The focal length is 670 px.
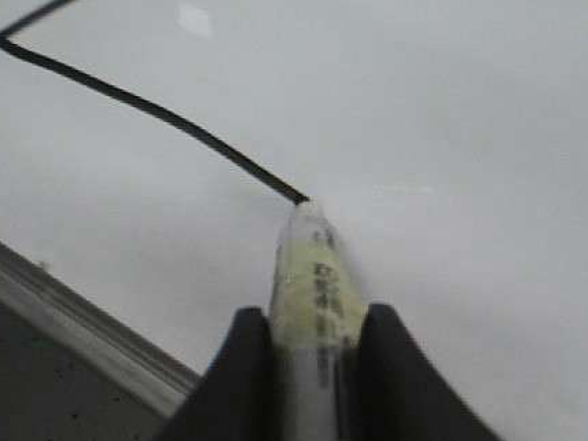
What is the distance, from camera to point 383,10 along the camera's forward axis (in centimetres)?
16.1

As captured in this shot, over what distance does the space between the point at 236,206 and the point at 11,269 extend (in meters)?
0.086

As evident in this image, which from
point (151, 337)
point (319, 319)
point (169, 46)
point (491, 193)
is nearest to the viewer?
point (319, 319)

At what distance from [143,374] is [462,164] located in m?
0.119

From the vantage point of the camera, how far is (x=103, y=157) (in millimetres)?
203

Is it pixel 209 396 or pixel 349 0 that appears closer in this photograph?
pixel 209 396

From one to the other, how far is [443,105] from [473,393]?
76mm

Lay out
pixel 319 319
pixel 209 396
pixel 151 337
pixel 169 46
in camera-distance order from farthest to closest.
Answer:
pixel 151 337, pixel 169 46, pixel 319 319, pixel 209 396

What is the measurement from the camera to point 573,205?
15.6 centimetres

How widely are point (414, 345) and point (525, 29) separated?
0.283 ft

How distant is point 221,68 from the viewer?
18.1cm

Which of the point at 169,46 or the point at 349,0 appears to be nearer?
the point at 349,0

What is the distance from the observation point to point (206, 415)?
0.273 ft

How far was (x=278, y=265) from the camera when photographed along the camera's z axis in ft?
0.487

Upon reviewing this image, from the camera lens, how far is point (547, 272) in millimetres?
162

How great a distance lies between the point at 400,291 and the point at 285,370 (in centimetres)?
7.7

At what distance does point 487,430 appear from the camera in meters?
0.080

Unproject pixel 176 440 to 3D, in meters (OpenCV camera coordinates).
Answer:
(-0.013, 0.025, 0.078)

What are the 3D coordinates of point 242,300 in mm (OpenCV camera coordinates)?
(-15, 23, 197)

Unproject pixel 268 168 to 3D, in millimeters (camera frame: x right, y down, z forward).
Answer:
(-7, -14, 183)

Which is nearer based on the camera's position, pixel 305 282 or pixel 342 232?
pixel 305 282

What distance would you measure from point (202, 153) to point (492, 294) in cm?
8.7

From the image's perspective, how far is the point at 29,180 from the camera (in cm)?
21.6
